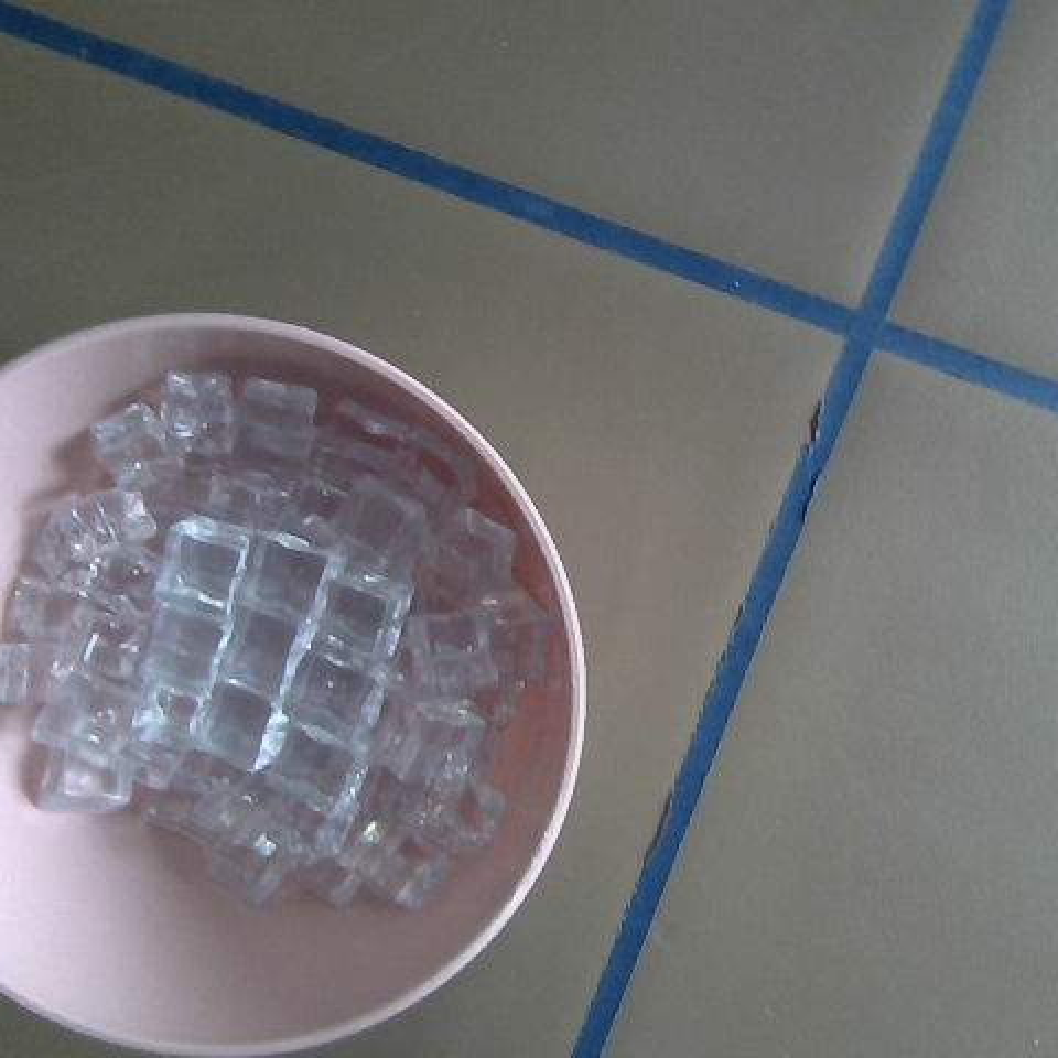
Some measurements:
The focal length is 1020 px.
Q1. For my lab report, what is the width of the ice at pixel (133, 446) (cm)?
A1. 2.2 cm

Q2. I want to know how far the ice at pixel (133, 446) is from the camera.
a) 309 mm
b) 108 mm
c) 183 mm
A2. a

